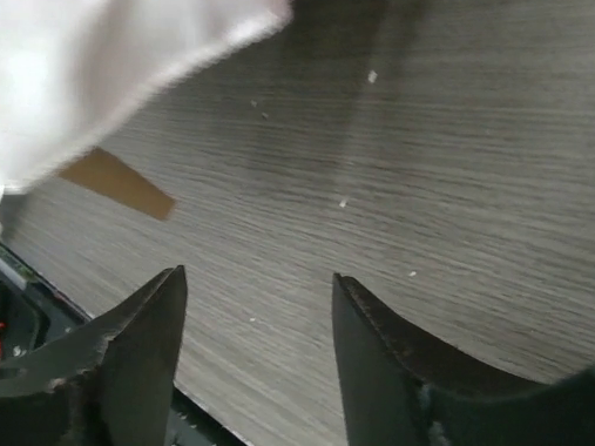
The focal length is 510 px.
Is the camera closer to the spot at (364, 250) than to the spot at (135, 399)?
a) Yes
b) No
b
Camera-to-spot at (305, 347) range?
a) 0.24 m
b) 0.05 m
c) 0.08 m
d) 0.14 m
a
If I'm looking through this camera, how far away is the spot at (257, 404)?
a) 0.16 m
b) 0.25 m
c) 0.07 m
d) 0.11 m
b
